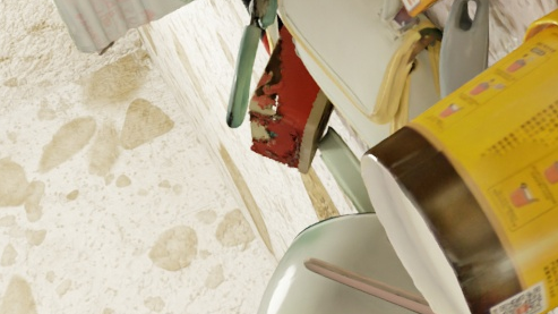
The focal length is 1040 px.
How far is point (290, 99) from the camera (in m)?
0.89
